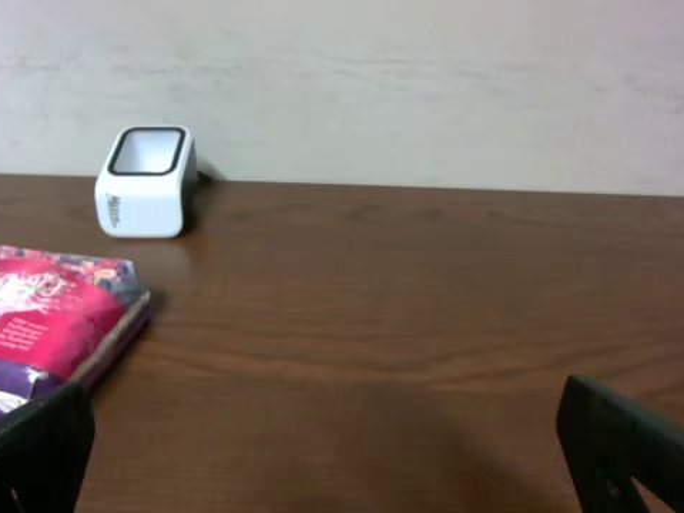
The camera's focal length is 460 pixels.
How far ahead along the tool axis is the white barcode scanner from the TCP? Reply in plain English.
Roughly 0.378 m.
Camera view: the white barcode scanner left or right of the gripper? Reply in plain English.
For the white barcode scanner, it's left.
